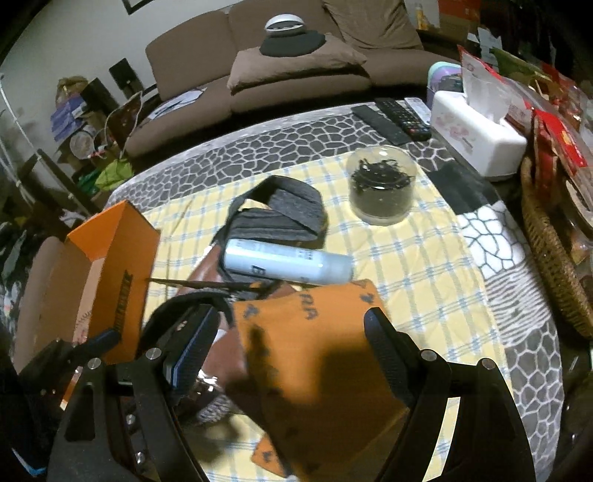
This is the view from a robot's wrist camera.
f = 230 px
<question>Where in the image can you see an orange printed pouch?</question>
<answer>315,370</answer>
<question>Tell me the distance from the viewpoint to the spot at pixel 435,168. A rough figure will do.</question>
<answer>about 0.29 metres</answer>
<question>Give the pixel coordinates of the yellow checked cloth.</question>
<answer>418,259</answer>
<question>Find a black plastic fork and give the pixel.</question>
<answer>No black plastic fork in view, so I can't say.</answer>
